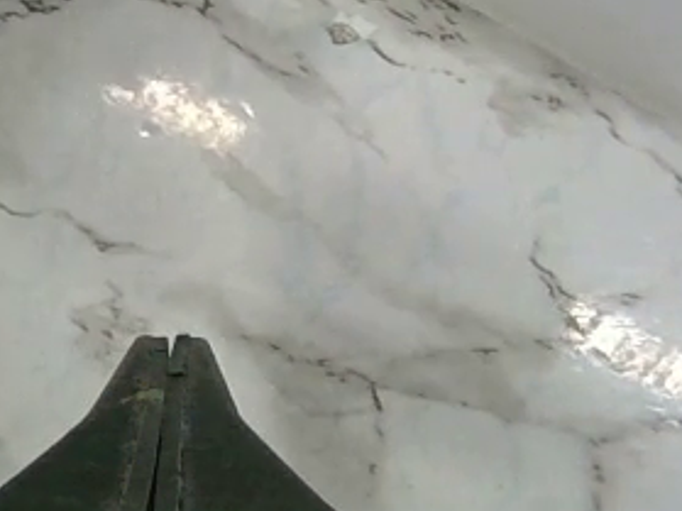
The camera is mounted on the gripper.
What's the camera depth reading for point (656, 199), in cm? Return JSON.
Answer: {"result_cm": 16.6}
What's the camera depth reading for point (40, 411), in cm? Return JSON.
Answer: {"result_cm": 19.6}
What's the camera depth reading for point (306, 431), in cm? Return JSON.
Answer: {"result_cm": 18.9}
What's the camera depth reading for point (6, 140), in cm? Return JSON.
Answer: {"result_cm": 17.7}
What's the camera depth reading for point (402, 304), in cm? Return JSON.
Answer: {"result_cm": 17.8}
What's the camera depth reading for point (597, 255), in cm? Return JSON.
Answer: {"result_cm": 17.1}
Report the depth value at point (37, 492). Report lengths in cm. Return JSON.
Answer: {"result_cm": 8.4}
